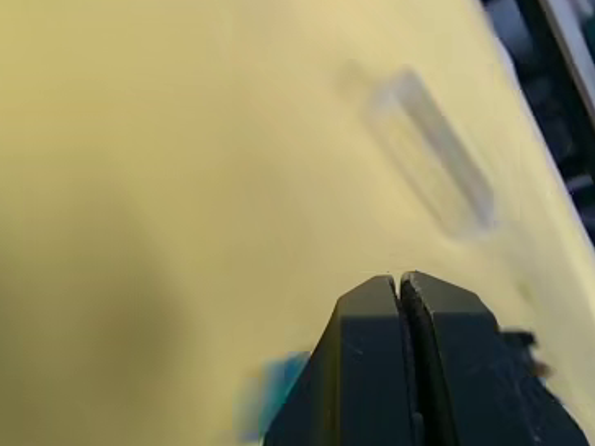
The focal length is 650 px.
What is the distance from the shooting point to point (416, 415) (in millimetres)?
63

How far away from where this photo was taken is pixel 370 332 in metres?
0.074

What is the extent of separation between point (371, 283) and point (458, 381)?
30 mm

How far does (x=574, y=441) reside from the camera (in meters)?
0.062

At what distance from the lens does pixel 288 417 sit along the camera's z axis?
0.068 metres

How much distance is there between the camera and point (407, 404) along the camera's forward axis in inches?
2.50

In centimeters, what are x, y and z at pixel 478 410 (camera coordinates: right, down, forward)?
(1.8, 1.9, 6.2)

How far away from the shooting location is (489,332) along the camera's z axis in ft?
0.237

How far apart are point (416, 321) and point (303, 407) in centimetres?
1.9

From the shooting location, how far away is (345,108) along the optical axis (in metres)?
0.309

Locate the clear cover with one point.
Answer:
(432, 147)

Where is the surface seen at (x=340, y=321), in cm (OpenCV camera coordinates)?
(0.5, 1.2, 7.7)

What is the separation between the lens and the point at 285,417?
69 millimetres
